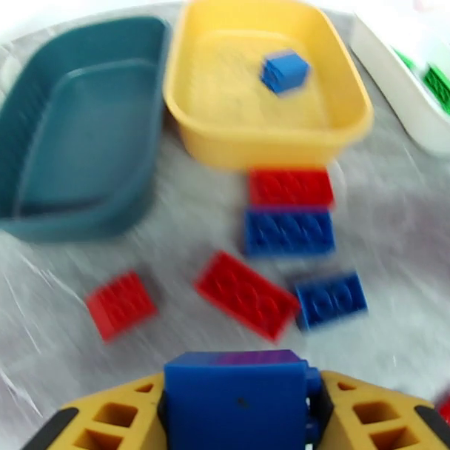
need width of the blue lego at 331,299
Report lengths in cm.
3 cm

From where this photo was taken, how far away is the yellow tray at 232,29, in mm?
329 mm

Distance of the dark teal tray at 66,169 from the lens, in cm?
24 cm

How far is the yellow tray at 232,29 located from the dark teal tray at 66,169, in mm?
262 mm

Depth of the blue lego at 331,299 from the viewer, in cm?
21 cm

